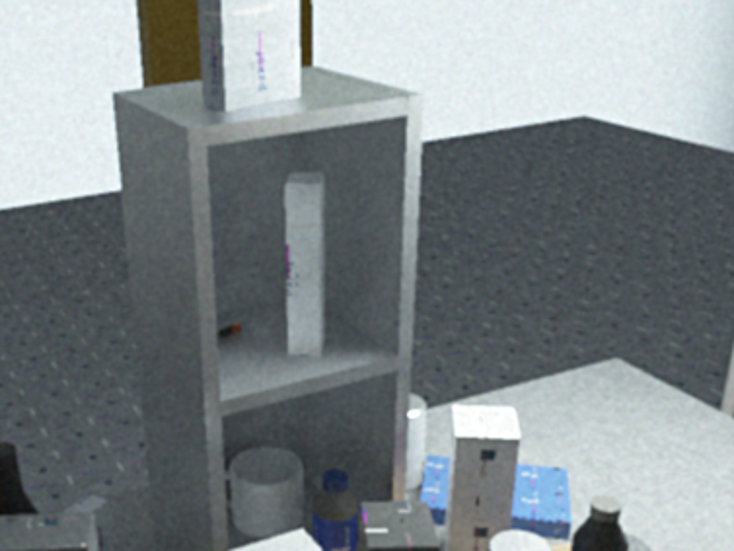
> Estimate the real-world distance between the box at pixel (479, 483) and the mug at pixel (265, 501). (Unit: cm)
25.4 centimetres
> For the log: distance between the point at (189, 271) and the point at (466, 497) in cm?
43.9 centimetres
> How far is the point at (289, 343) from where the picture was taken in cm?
103.4 centimetres
